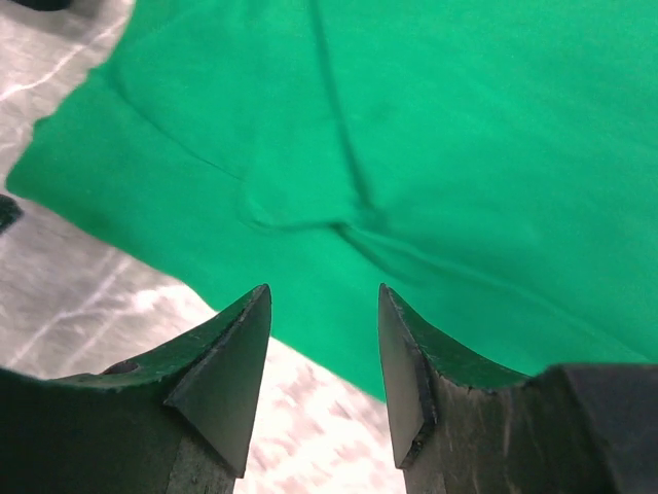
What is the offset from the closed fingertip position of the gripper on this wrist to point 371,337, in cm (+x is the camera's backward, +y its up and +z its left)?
(-10.9, -4.0, -2.7)

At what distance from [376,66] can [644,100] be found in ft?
0.509

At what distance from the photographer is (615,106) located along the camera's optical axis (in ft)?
0.760

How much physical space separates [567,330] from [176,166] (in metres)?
0.266

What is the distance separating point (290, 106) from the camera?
0.249 meters

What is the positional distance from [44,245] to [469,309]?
290mm

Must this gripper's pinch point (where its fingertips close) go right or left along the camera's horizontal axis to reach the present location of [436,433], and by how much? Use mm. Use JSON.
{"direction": "right", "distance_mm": 21}

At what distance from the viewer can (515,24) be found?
0.233 m

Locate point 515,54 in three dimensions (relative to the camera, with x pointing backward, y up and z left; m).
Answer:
(-0.235, 0.112, -0.104)

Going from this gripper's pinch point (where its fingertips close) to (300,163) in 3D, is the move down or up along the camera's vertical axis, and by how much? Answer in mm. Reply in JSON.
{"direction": "up", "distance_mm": 69}

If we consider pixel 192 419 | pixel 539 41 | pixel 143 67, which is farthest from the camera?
pixel 143 67

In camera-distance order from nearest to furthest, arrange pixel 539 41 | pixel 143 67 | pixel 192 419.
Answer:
1. pixel 192 419
2. pixel 539 41
3. pixel 143 67

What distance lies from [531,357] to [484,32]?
198 millimetres

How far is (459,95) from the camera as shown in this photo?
9.45 inches

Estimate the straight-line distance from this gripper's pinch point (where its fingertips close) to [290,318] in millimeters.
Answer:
120

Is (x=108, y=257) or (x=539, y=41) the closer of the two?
(x=539, y=41)

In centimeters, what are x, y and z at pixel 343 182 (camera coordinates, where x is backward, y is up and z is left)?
(-25.1, 3.8, -0.4)

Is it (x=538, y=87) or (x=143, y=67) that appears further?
(x=143, y=67)

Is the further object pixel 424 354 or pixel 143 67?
pixel 143 67

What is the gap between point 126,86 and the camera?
25.8 cm

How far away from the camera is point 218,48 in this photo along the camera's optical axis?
25.0 cm

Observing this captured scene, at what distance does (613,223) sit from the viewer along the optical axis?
237 mm

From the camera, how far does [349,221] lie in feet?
0.829

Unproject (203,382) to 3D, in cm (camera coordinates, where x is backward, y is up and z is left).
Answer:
(-7.7, -2.6, 2.6)

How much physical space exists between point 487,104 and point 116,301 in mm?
274

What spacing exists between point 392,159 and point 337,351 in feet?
0.415

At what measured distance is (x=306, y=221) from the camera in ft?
0.837
